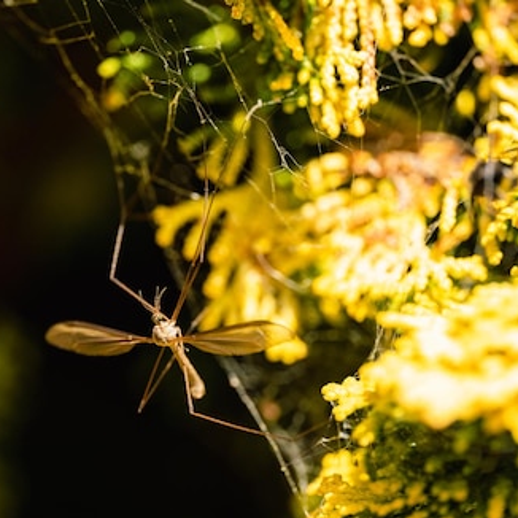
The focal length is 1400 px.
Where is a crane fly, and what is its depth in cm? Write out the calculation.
Position in the image: (170, 334)
Endpoints: (56, 324), (294, 337)
Apparent size = sqrt((294 - 56)^2 + (337 - 324)^2) = 238 px
True size ≈ 3.9 cm
Distance from the camera = focal length * true size / apparent size = 1400 * 3.9 / 238 = 22.9 cm
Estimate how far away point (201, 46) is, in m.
0.20
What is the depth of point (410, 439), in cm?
17.2
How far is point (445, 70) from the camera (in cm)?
21.4
